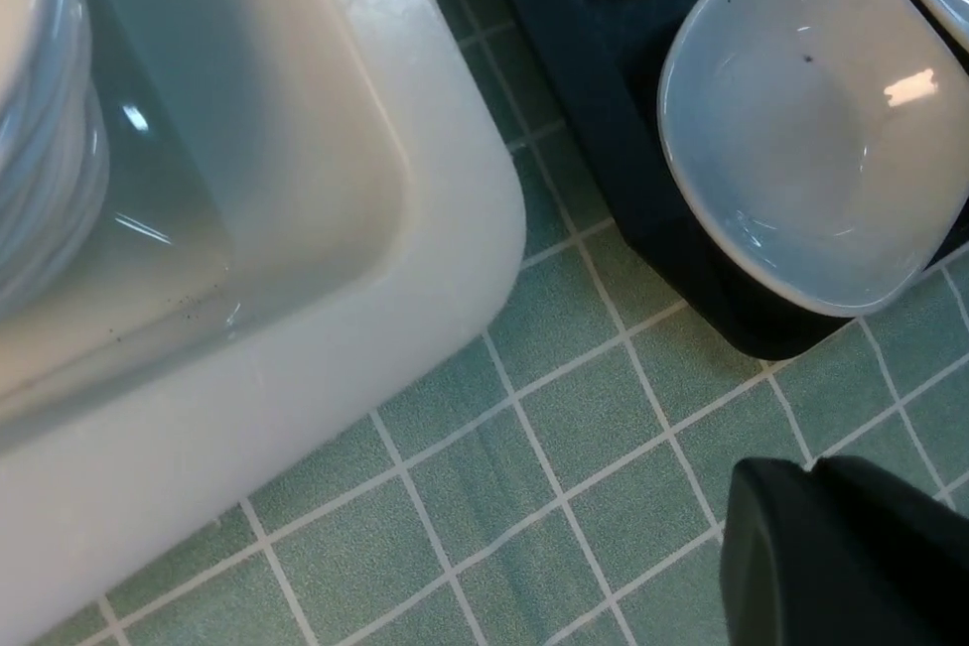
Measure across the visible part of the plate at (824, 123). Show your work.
Physical size ≈ 12.7 cm
Edges: (696, 5), (938, 246)
Apparent size = sqrt((938 - 696)^2 + (246 - 5)^2) = 342 px
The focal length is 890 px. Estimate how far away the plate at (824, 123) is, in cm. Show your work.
Distance = focal length * physical size / apparent size = 890 * 12.7 / 342 = 33.0 cm
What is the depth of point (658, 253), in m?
0.30
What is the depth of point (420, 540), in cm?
29.5
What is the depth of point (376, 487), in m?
0.29
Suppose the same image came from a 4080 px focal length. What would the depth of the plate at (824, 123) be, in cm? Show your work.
Distance = focal length * physical size / apparent size = 4080 * 12.7 / 342 = 151.5 cm
